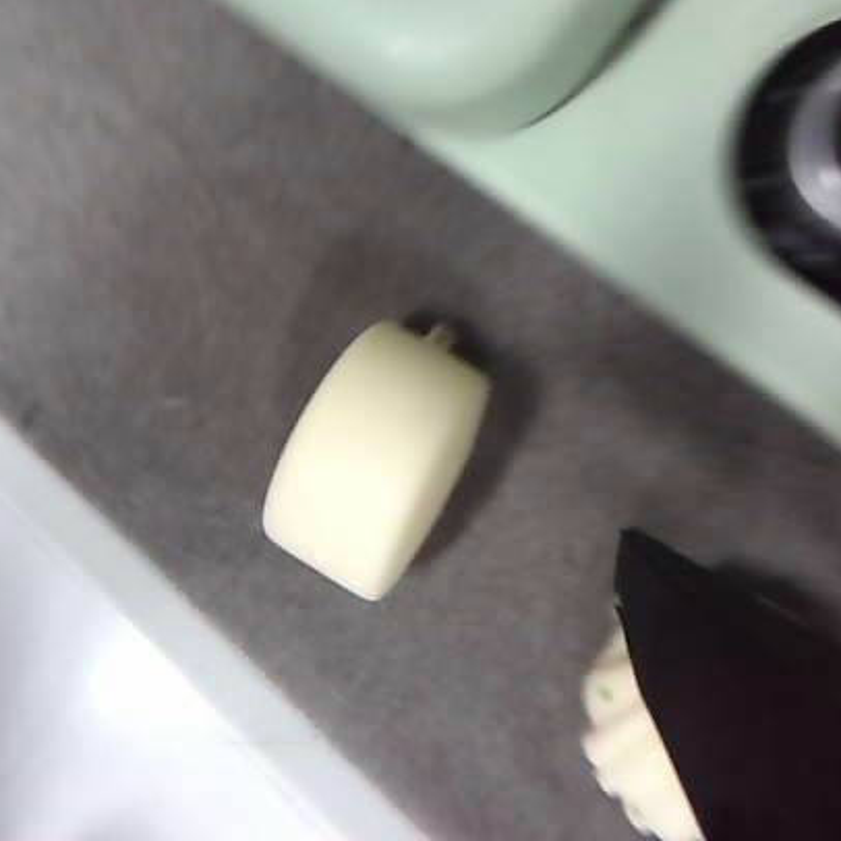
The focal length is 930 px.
### in gripper frame, up/down to the ridged bun near [634, 744] (centimeters)? A rough figure will do. Say it as you would aloud.
Down: nine centimetres.

### I want to know the distance between the gripper fingertips and the plain bun near [375, 458]. [centimeters] A rough figure will do. Say it as you would aloud.
Nine centimetres.

### How far laterally do the gripper fingers have to travel to be aligned with the ridged bun near [634, 744] (centimeters)? A rough figure will do. Say it as you would aloud.
Right: eight centimetres.

### Please estimate how far the ridged bun near [634, 744] lies ahead of the gripper tips along its pointing axis. [centimeters] A rough figure will do. Say it as you would aloud.
Six centimetres.

